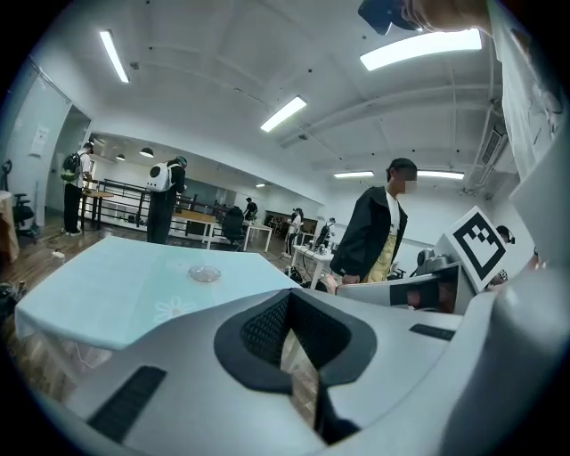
Please estimate how far the point at [190, 234] lies from the point at [408, 235]. No need to be exact. Use a full sentence. Answer: A string stretched from the point at [190, 234] to the point at [408, 235] would measure 5.7 m.
camera to the point at [301, 140] distance pls
No need to be exact. Use a full sentence. Answer: From the lens, the point at [301, 140] is about 3.3 m away.
Please tell me whether the point at [235, 147] or the plate is farther from the camera. Use a full sentence. Write 'can't see it' for anything that's not in the picture. Answer: Between the point at [235, 147] and the plate, the object deeper in the scene is the point at [235, 147].
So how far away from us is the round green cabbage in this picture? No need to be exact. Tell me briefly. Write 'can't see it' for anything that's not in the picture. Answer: can't see it
